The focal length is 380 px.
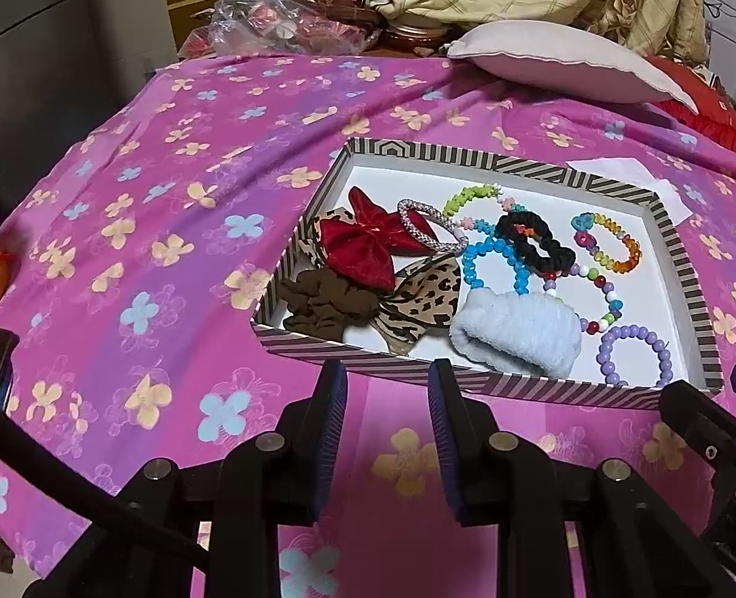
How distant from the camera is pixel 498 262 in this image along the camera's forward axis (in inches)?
11.48

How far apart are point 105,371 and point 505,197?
388mm

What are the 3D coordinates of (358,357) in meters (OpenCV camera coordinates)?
(-0.006, 0.034, 0.219)

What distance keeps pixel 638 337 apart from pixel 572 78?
1.339ft

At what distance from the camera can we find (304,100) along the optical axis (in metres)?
0.498

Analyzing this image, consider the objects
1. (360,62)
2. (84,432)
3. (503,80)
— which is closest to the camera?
(84,432)

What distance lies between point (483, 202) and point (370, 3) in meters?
0.679

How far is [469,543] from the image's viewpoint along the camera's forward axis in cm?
17.4

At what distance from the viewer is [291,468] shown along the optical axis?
0.076 m

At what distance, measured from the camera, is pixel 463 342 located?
0.752 ft

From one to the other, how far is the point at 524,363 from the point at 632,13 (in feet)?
3.319

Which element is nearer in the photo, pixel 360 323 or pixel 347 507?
pixel 347 507

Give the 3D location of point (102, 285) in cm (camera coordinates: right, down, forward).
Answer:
(-24.8, -0.8, 28.8)

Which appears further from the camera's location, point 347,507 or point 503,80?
point 503,80

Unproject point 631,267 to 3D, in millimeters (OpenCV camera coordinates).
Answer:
(236, -25, 279)

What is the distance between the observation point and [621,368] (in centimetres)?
22.7

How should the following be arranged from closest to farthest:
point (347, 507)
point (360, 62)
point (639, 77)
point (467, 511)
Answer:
point (467, 511)
point (347, 507)
point (639, 77)
point (360, 62)

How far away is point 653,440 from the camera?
19.2 centimetres

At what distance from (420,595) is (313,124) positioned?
44.6 cm

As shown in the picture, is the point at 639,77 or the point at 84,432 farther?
the point at 639,77

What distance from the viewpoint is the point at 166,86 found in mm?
545

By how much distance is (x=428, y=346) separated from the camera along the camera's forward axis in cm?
24.9

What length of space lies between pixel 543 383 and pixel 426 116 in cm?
35.1
